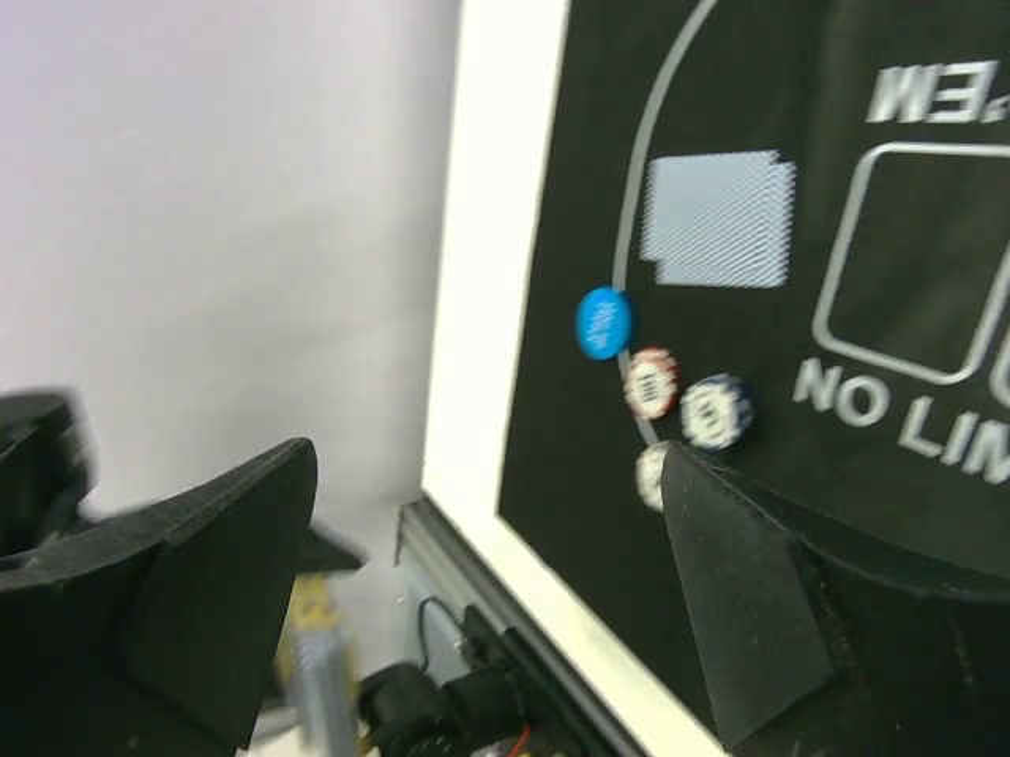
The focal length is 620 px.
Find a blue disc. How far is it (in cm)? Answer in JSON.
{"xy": [605, 311], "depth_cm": 43.4}
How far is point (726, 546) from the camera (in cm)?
10.9
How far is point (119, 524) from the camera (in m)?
0.09
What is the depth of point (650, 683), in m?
0.43
